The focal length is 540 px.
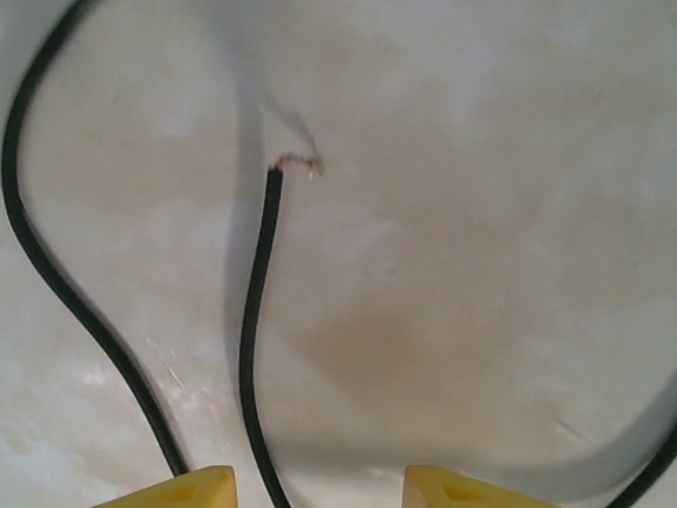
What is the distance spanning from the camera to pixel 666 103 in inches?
4.27

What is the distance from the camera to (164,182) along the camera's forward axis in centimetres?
11.6

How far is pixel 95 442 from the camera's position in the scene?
0.122 meters

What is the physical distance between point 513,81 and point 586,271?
41 mm

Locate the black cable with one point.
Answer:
(249, 310)

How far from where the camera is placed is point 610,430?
0.114m

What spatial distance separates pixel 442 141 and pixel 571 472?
76 millimetres

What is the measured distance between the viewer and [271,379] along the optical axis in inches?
4.64

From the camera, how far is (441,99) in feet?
0.363

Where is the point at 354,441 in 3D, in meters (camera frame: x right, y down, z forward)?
(0.003, 0.042, 0.118)

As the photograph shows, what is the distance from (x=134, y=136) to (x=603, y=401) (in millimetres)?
114

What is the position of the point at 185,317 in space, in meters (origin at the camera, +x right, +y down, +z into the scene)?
(-0.034, 0.014, 0.118)

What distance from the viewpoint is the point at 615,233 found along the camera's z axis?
11.1 centimetres

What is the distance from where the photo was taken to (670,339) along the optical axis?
0.112 meters

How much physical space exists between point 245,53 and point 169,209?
1.42 inches
